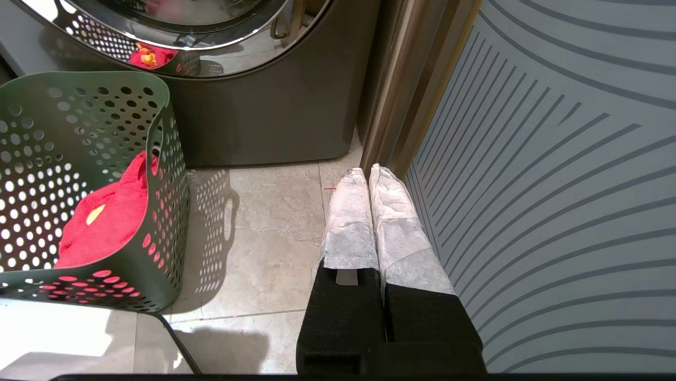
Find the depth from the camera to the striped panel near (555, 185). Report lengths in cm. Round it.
21
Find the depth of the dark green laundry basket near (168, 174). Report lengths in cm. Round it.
60
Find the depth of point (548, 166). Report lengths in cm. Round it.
21
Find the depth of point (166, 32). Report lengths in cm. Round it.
59
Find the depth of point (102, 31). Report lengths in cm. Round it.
56
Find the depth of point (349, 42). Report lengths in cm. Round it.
65
